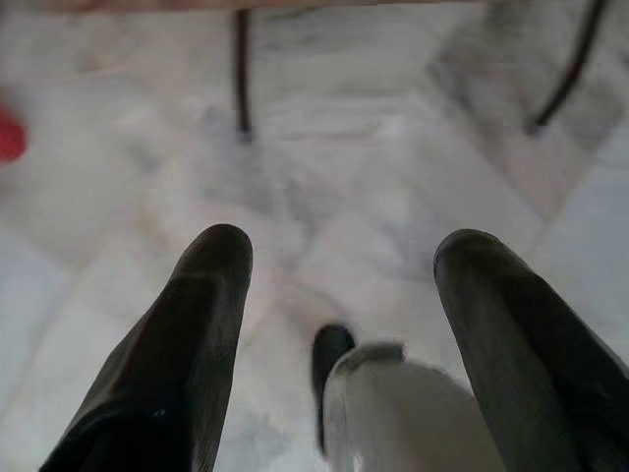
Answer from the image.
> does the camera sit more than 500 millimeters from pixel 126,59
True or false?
True
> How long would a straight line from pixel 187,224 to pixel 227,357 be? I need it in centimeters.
Approx. 57.7 centimeters
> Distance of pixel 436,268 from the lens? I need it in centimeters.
Approx. 10.5 centimeters
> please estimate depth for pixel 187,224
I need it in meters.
Approx. 0.625 meters
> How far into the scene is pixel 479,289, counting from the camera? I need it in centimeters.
Approx. 8.2 centimeters
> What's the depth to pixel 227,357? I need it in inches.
Approx. 3.1 inches
